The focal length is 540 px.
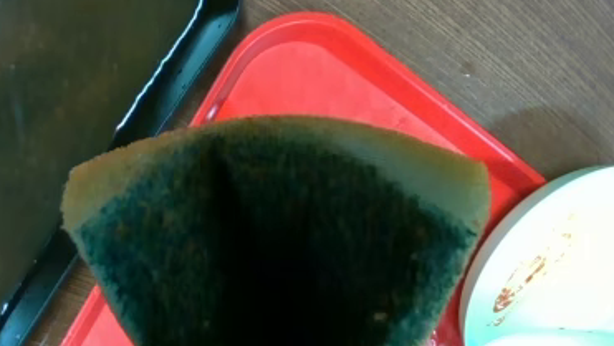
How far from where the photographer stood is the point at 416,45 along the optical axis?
0.308 meters

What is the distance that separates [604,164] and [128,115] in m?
0.332

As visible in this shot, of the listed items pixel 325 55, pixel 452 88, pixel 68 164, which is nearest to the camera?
pixel 68 164

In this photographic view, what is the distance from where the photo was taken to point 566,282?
392 millimetres

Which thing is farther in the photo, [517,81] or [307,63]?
[517,81]

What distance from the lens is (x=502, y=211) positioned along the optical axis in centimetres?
36.1

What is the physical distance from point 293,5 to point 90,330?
0.651 feet

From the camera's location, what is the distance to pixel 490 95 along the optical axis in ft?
1.106

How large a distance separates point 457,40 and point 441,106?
4.4 cm

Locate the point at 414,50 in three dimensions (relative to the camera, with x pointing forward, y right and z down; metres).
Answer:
(0.308, 0.060, -0.069)

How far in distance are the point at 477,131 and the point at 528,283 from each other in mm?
130

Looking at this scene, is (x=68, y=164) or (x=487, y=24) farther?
(x=487, y=24)

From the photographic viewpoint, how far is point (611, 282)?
407 millimetres

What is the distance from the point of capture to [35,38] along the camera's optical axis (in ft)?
0.753

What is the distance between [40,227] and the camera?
25.0 centimetres

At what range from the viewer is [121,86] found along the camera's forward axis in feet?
0.817

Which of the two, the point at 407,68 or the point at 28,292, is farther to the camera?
the point at 407,68

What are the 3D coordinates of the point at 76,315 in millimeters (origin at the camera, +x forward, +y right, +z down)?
(271, -120, 74)

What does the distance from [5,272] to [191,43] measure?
14.1 cm

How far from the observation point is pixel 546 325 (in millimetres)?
400

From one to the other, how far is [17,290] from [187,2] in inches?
6.36

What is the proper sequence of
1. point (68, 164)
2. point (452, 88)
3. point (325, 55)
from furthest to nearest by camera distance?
point (452, 88)
point (325, 55)
point (68, 164)

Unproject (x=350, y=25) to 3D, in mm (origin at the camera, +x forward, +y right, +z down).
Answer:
(273, 21, -74)
